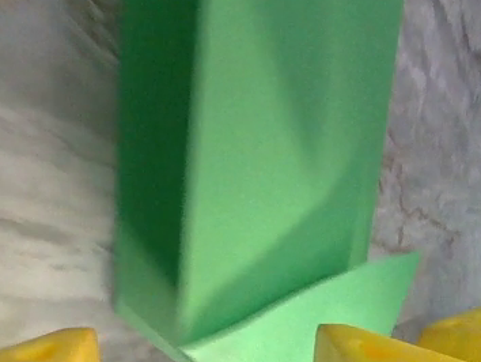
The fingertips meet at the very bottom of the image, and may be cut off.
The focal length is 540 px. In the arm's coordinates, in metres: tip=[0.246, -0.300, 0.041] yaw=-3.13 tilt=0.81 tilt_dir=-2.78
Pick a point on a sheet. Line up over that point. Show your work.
Sheet: at (260, 101)
Where the gripper would land: (171, 337)
Error right in the picture ≈ 0.021 m
Error up in the picture ≈ 0.043 m
Picture right, in the arm's axes = (cos(yaw), sin(yaw)) = (cos(-3.13), sin(-3.13)) = (-1.000, -0.012)
Picture up, in the arm's axes = (-sin(yaw), cos(yaw)) = (0.012, -1.000)
Move = error right · picture right + error up · picture up = 0.021 · (-1.000, -0.012) + 0.043 · (0.012, -1.000) = (-0.020, -0.043) m
Goal = tip + move = (0.246, -0.300) + (-0.020, -0.043) = (0.226, -0.343) m
Distance to move = √((-0.020)² + (-0.043)²) = 0.047 m
Lined up already (within 0.02 m)? 0.047 ≥ 0.02, so no
